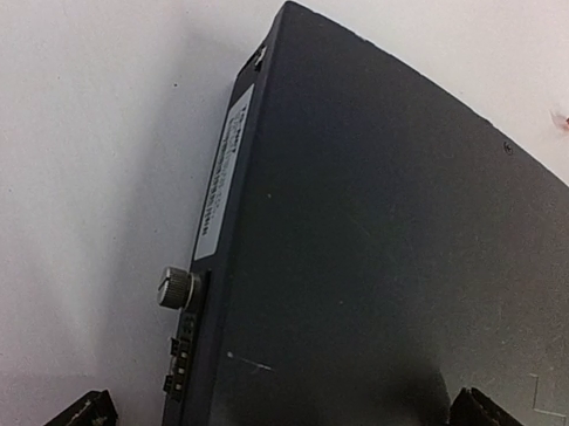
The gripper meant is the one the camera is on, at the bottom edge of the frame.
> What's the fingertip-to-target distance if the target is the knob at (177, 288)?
4.3 centimeters.
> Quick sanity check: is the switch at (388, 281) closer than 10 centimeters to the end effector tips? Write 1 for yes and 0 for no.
1
